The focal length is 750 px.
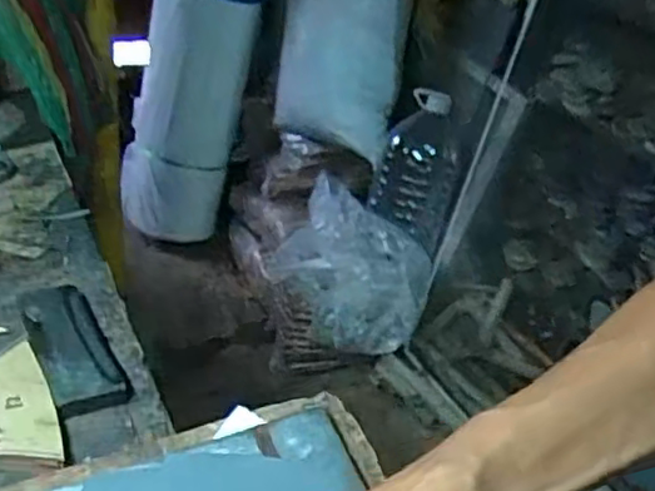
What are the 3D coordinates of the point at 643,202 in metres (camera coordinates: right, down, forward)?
(0.635, -0.087, 1.543)

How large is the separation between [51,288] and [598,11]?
135.2cm

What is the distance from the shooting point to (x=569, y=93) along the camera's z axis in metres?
1.510

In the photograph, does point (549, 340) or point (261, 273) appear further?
point (261, 273)

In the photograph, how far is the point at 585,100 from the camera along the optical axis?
4.965ft

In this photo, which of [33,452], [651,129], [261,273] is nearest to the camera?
[33,452]

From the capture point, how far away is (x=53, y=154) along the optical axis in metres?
0.906

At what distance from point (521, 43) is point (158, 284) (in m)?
1.105

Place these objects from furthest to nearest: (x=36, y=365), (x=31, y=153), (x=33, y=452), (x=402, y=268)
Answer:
(x=402, y=268) → (x=31, y=153) → (x=36, y=365) → (x=33, y=452)

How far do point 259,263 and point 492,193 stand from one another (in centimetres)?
68.5

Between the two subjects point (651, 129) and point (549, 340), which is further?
point (549, 340)

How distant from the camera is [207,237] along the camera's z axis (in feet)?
7.348

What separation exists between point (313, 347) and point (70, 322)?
1.156 m

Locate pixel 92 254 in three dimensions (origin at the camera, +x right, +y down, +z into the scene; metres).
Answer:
(-0.232, 0.009, 0.736)

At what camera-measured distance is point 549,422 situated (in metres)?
0.354

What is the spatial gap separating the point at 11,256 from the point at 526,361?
1368 millimetres

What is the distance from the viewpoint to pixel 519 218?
5.926ft

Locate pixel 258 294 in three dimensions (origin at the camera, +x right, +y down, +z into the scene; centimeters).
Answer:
(-19.3, 13.8, 210.1)

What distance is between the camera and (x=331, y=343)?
5.756 ft

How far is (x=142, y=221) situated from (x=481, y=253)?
982 millimetres

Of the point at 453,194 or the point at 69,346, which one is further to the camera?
the point at 453,194

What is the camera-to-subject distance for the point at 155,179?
2144 millimetres

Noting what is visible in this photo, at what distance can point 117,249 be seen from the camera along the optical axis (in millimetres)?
1961
